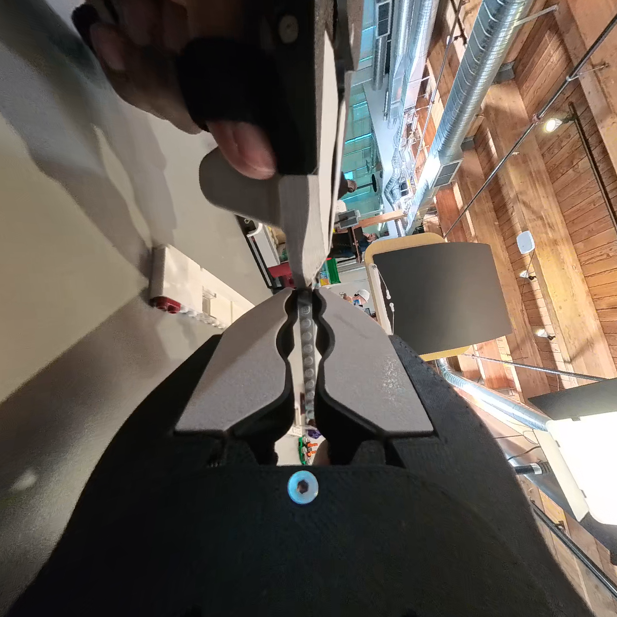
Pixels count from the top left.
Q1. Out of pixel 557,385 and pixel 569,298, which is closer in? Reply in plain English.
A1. Between pixel 557,385 and pixel 569,298, the one more in the foreground is pixel 569,298.

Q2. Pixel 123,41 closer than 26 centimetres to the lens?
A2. yes

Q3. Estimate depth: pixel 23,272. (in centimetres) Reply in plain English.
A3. Seen from the camera, pixel 23,272 lies at a depth of 8.5 centimetres.

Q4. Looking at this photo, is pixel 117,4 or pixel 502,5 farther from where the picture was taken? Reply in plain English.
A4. Of pixel 117,4 and pixel 502,5, the camera is farther from pixel 502,5.

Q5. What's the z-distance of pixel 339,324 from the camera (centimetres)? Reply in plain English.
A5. Judging by eye, pixel 339,324 is 10.1 centimetres from the camera.

